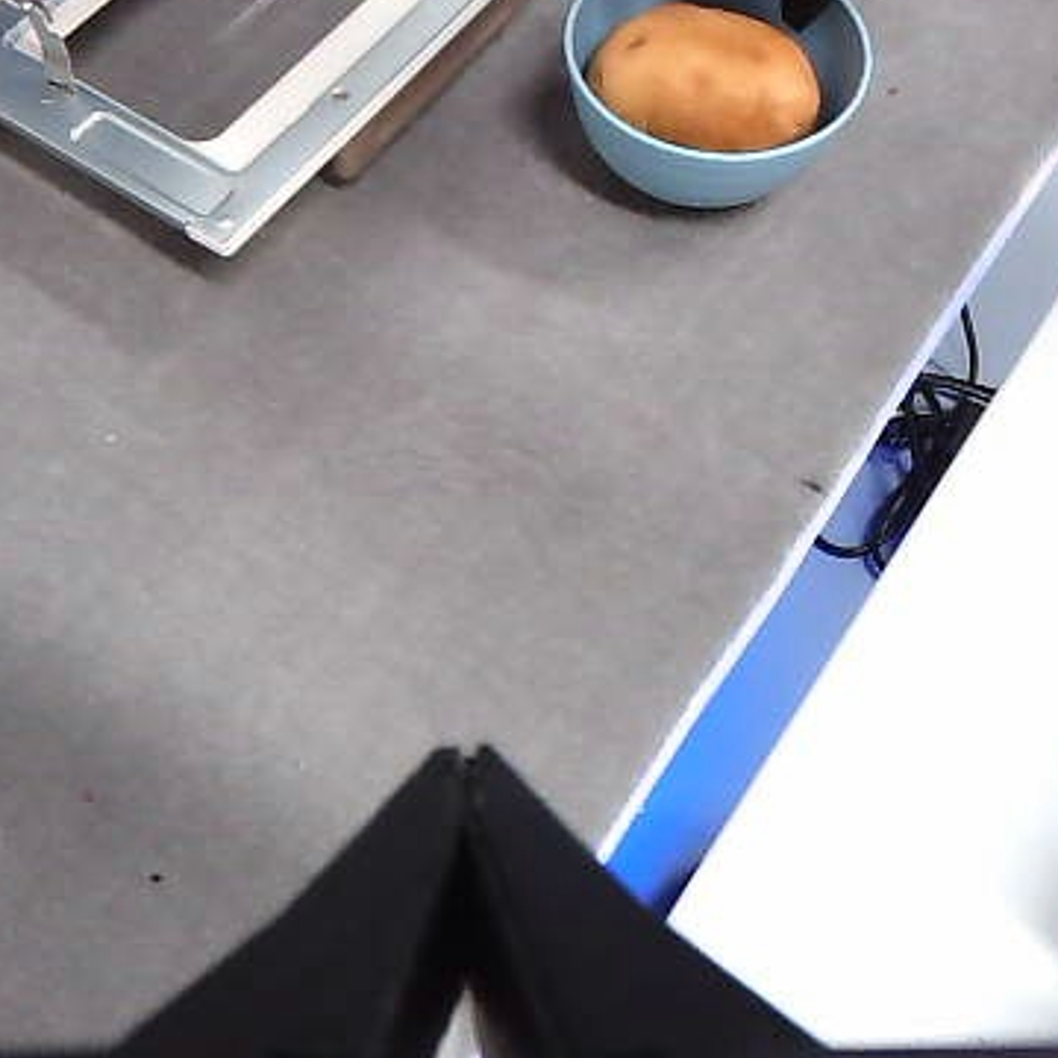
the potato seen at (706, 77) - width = 5.4 centimeters
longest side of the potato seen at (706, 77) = 9.0 centimeters
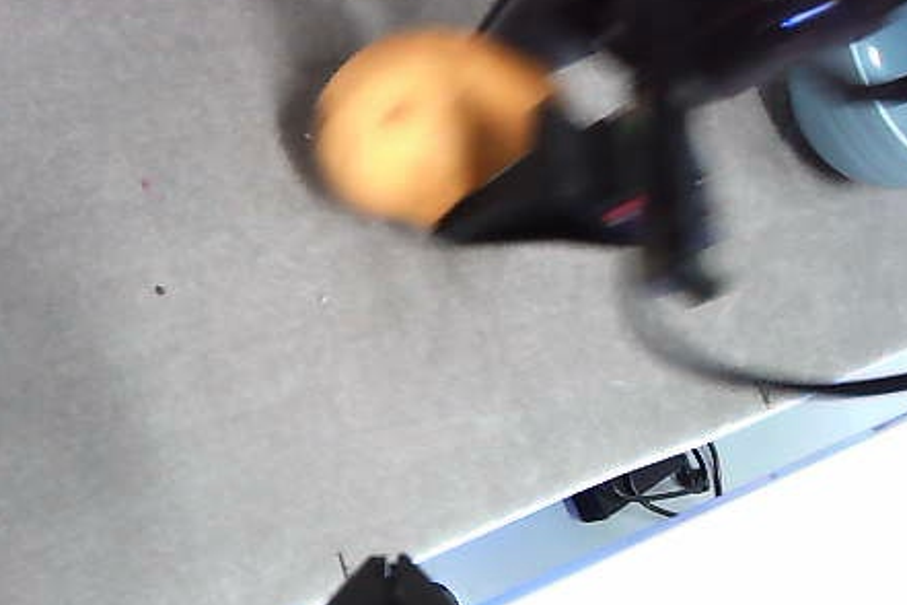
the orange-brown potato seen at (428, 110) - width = 7.3 centimeters
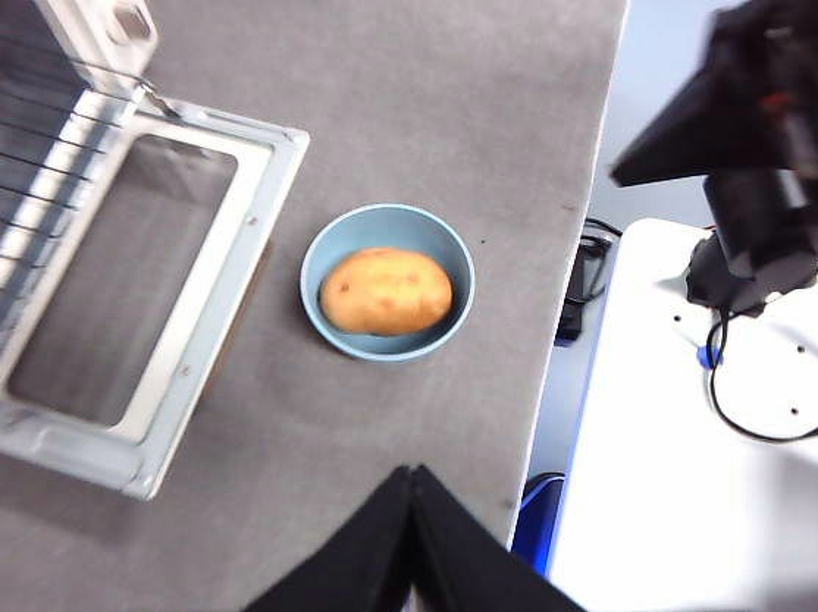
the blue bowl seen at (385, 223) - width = 11.9 centimeters
